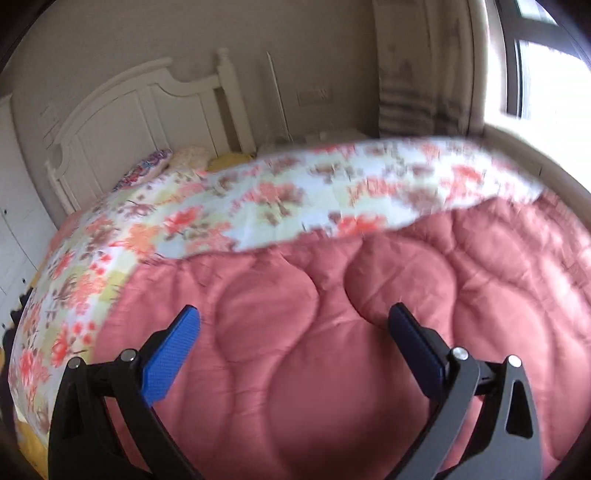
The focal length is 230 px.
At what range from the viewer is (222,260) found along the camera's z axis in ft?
0.62

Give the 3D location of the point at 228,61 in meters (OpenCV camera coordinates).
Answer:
(-0.304, -0.833, 0.766)

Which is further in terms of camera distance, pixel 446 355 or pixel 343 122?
pixel 343 122

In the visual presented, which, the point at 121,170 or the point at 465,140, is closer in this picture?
the point at 465,140

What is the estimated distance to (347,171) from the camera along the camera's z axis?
38.1 centimetres

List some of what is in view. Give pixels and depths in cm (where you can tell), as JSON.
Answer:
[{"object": "white headboard", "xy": [140, 121], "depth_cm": 87.3}, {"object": "pink quilted comforter", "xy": [351, 332]}, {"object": "floral sheet", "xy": [155, 225], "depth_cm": 34.1}, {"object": "white wardrobe", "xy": [15, 221]}]

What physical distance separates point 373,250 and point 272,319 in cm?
9.1

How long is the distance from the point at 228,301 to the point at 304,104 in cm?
110.9

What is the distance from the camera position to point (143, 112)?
84.5 cm

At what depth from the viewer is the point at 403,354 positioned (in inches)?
3.35

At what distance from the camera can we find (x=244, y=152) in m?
1.08

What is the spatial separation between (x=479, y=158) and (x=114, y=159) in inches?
64.20

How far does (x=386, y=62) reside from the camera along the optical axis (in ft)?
2.15

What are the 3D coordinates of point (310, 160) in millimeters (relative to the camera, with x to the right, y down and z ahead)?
(32, -168, 442)

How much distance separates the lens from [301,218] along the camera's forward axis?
0.30 m

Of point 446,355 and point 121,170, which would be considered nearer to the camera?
point 446,355

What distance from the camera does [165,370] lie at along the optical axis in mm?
69

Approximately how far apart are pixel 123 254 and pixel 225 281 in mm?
233
